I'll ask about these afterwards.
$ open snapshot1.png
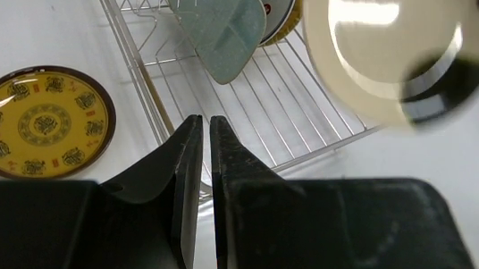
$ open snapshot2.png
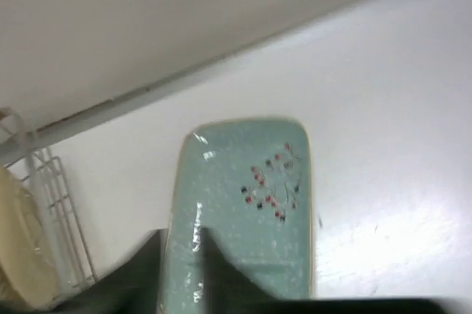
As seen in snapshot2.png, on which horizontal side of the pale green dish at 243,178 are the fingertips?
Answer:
Left
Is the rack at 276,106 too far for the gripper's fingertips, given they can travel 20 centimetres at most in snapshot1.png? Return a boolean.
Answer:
True
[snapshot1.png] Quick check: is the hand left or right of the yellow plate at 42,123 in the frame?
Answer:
Right
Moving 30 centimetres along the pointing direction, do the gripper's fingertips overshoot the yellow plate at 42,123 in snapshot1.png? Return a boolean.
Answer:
True
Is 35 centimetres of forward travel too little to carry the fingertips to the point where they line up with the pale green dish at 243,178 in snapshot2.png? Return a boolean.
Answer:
False
